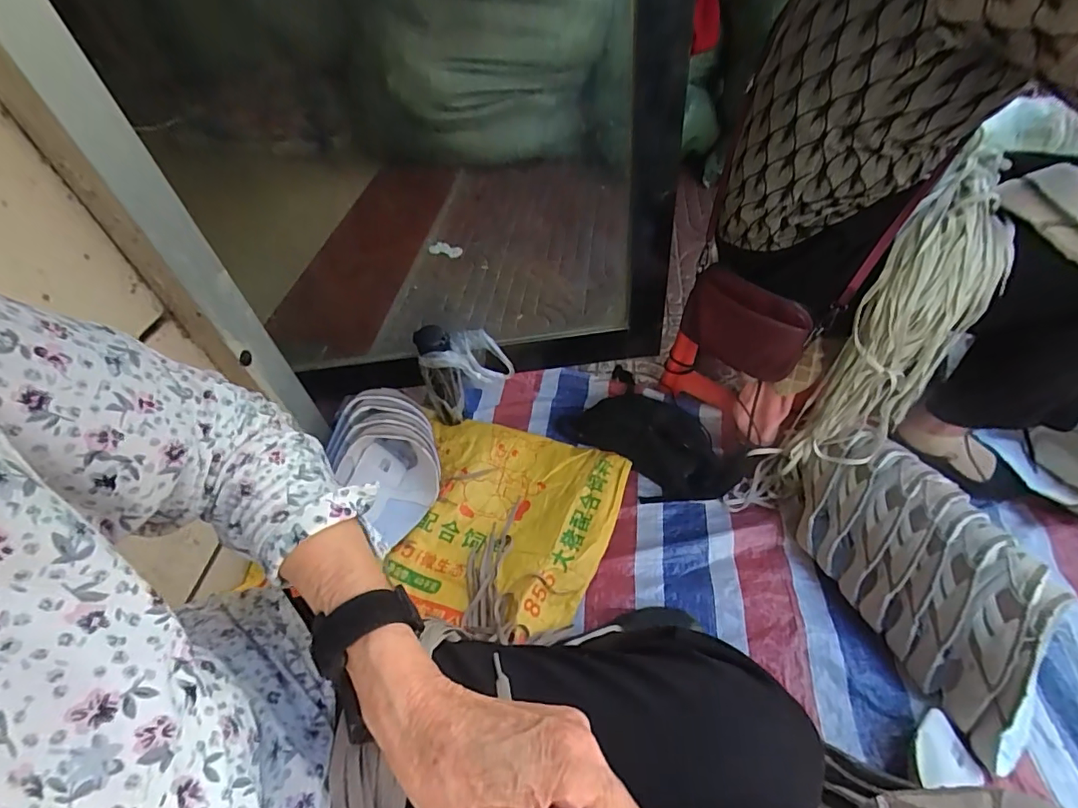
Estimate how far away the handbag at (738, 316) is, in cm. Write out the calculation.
Opposite edges: (688, 297), (803, 354)
Physical span ≈ 19.9 cm
Span in the image = √((803 - 688)² + (354 - 297)²) = 128 px
Focal length ≈ 500 px
Distance from the camera = focal length × physical span / span in the image = 500 × 19.9 / 128 = 77.7 cm
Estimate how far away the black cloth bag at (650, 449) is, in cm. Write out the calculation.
Opposite edges: (593, 405), (724, 495)
Physical span ≈ 30.2 cm
Span in the image = √((724 - 593)² + (495 - 405)²) = 159 px
Distance from the camera = focal length × physical span / span in the image = 500 × 30.2 / 159 = 95.0 cm
